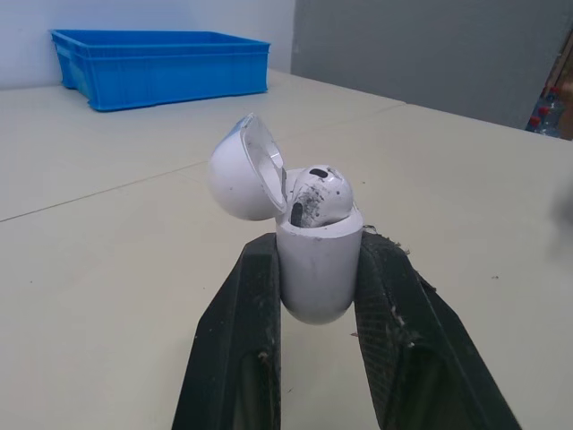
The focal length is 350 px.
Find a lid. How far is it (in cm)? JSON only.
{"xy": [247, 175], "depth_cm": 7.2}
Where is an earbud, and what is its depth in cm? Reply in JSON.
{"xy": [323, 197], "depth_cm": 7.6}
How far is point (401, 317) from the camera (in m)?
0.063
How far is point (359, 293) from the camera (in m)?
0.081
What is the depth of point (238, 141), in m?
0.073
